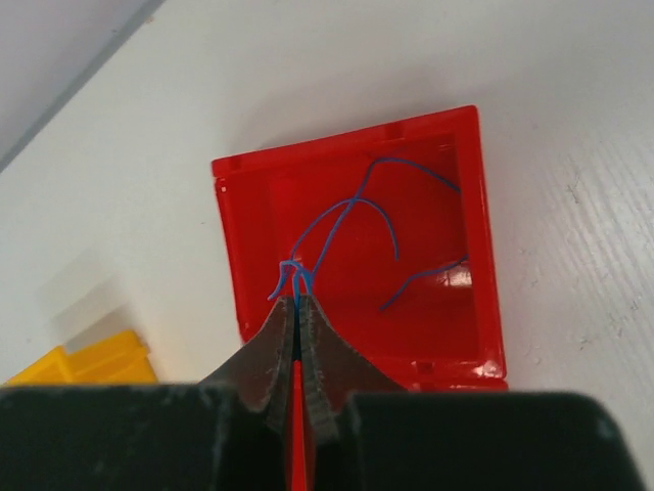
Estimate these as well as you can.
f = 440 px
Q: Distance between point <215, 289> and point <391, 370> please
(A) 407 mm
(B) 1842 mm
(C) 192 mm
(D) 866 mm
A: C
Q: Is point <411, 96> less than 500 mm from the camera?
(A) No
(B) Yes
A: B
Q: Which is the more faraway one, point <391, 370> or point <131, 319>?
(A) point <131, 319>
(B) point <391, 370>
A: A
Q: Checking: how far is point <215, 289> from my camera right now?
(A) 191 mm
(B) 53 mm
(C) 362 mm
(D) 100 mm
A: C
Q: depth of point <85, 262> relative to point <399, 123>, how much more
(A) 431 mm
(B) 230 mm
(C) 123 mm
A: B
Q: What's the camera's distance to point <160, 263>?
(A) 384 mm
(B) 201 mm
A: A
